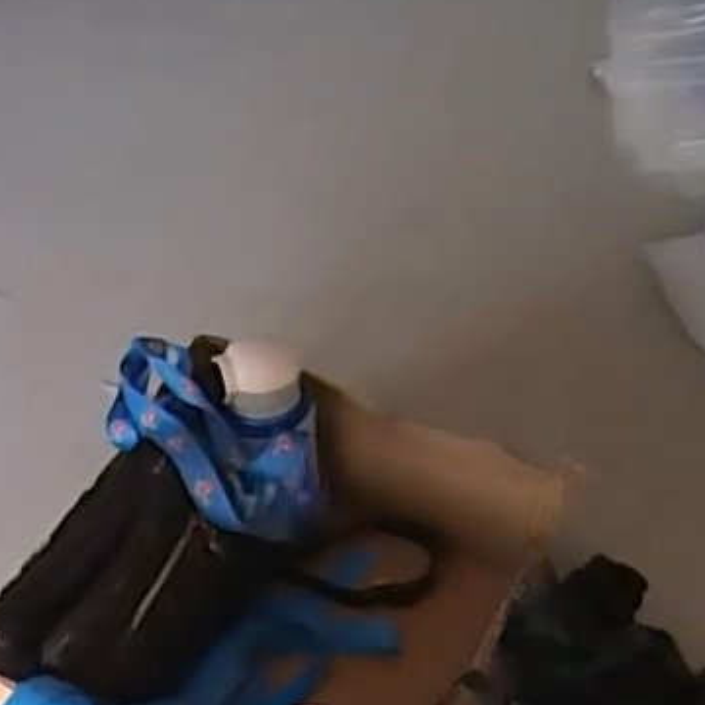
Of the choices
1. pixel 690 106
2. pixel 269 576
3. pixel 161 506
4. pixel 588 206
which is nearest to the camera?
pixel 690 106

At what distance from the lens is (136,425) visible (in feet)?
3.15

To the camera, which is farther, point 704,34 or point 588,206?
point 588,206

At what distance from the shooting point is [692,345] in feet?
4.16

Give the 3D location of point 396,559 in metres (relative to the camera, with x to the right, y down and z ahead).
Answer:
(0.037, 0.186, 1.037)

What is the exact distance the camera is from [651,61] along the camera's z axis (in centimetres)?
70.8

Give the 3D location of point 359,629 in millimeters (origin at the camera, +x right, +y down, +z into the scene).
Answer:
(4, 233, 968)

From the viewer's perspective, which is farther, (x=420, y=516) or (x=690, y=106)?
(x=420, y=516)

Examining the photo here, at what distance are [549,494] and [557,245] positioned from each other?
0.62 meters

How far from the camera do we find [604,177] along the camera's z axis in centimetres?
142.0

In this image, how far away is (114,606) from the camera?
83.5 cm

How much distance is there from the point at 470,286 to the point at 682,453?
45.2cm

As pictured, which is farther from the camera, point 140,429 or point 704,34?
point 140,429

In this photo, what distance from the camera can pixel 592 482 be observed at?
4.041 feet

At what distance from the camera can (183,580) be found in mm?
884

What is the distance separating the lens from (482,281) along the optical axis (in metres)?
1.58

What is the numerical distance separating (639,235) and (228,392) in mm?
683

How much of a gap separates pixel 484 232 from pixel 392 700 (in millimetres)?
775

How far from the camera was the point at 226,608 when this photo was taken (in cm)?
92.5

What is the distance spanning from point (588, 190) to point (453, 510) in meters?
0.56

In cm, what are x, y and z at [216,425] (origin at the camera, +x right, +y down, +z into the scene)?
(-11.7, 6.3, 96.4)

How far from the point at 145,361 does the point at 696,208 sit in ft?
2.41

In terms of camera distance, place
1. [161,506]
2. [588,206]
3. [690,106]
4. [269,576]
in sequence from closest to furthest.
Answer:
[690,106] → [161,506] → [269,576] → [588,206]
